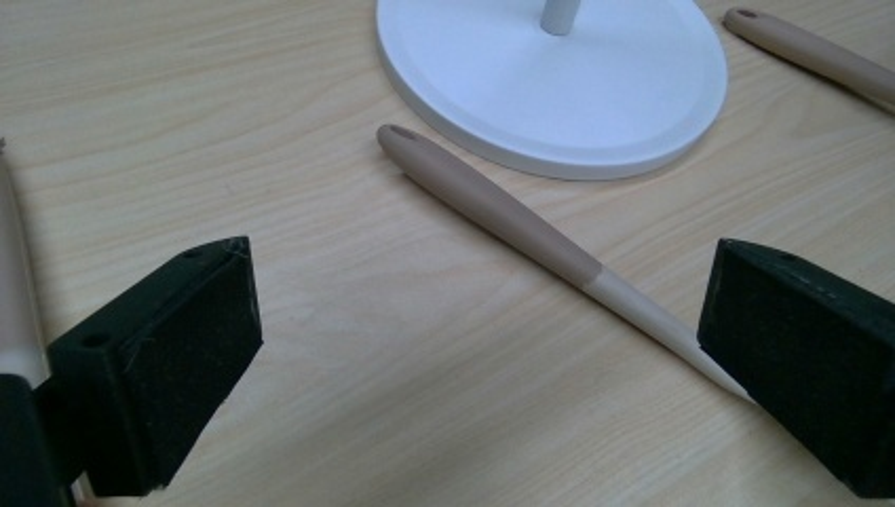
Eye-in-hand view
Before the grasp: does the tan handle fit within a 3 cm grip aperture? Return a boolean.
True
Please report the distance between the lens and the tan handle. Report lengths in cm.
19.9
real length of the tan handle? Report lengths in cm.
11.5
